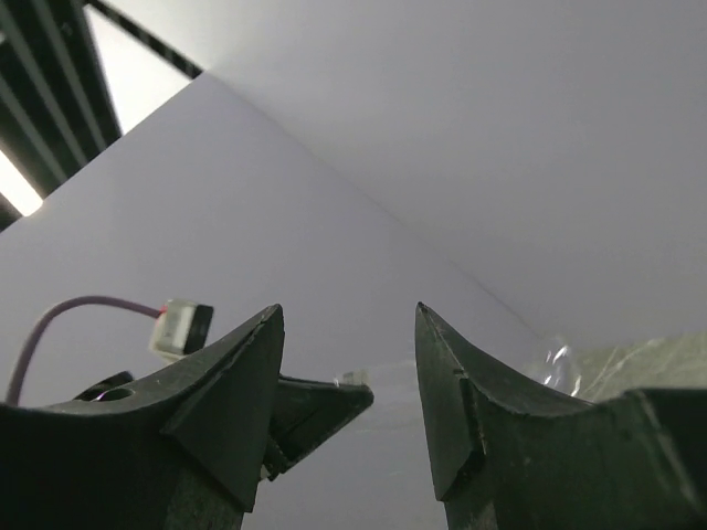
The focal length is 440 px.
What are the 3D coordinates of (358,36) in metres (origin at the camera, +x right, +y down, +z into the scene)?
(-0.004, -0.296, 0.566)

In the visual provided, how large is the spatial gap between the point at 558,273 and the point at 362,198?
37.0 cm

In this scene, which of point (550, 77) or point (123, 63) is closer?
point (550, 77)

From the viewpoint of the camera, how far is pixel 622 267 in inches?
23.56

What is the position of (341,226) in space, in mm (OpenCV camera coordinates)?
(-37, -66, 798)

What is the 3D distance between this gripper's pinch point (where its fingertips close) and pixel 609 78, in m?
0.430

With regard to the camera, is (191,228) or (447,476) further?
(191,228)

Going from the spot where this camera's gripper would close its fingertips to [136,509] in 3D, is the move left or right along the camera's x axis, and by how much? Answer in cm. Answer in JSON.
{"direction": "left", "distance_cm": 2.7}

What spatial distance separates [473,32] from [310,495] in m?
0.651

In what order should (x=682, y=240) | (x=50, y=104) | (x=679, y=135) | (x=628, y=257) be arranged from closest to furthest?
1. (x=679, y=135)
2. (x=682, y=240)
3. (x=628, y=257)
4. (x=50, y=104)

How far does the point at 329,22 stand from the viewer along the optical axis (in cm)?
57.1

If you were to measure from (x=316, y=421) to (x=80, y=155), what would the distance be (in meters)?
2.892

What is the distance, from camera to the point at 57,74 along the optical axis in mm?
2061

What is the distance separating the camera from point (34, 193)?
2464 mm

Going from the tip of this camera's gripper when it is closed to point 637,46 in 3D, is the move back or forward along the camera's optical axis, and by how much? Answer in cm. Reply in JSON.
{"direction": "forward", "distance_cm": 24.8}

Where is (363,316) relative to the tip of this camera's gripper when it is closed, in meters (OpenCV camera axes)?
(0.009, 0.075, 0.605)

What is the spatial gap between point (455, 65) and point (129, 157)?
55.5cm

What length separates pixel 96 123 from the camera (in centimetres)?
249.7

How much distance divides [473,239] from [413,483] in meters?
0.410

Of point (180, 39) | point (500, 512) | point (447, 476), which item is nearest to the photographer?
point (500, 512)

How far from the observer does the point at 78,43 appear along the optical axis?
204.2cm

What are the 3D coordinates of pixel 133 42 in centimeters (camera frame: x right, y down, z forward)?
(-47.7, -45.9, 89.5)

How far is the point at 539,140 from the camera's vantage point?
531 mm

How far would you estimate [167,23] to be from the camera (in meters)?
0.785

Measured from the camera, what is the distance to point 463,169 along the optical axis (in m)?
0.640

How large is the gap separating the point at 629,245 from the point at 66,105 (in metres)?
2.644

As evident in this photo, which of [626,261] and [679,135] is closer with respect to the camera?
[679,135]
